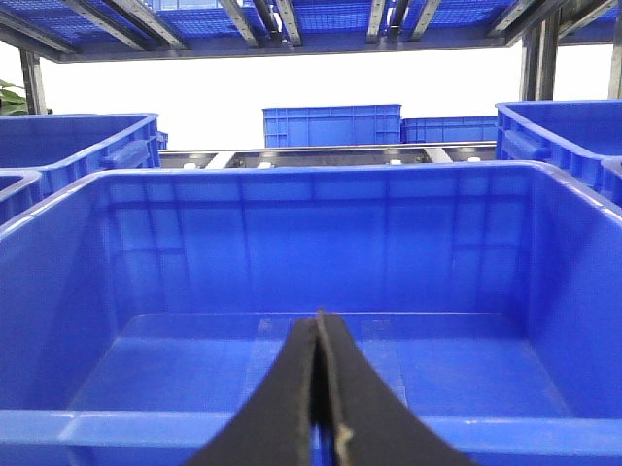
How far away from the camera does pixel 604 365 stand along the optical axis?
1.066ft

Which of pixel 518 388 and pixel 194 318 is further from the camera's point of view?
pixel 194 318

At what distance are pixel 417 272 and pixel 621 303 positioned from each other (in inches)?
7.67

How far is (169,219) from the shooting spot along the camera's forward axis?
0.475 meters

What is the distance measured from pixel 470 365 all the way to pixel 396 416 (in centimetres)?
39.0

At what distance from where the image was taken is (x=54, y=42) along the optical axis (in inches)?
81.27

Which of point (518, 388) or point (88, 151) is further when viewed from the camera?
point (88, 151)

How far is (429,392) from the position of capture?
40.1 cm

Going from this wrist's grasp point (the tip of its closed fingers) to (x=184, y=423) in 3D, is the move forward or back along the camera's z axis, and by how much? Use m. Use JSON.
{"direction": "forward", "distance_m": 0.056}

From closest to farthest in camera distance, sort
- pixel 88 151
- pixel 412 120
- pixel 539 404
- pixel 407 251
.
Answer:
pixel 539 404 → pixel 407 251 → pixel 88 151 → pixel 412 120

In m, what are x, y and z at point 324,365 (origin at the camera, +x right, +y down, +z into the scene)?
(0.003, 0.028, 0.092)

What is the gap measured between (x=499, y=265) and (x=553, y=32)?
66.55 inches

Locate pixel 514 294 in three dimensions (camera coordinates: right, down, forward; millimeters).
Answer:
(204, 72, 476)

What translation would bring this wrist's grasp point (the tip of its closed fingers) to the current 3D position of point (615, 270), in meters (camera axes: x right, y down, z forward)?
(0.198, 0.000, 0.198)

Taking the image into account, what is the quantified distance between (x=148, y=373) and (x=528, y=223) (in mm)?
372

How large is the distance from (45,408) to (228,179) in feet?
0.780

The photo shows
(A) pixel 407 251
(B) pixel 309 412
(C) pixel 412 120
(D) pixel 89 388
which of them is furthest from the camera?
(C) pixel 412 120

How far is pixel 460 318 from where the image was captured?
0.488 meters

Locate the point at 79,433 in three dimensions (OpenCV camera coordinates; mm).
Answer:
(-81, 75, 171)

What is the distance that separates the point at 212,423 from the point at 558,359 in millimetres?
326

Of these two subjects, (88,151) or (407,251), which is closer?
(407,251)

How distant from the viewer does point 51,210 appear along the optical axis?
0.385 m

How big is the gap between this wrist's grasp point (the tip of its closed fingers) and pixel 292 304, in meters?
0.390

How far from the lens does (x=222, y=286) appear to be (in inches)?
19.66

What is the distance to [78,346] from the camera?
16.24 inches

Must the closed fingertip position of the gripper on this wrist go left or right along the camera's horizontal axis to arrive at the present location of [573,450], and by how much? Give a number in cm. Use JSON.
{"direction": "right", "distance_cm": 8.4}

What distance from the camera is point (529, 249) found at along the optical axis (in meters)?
0.448
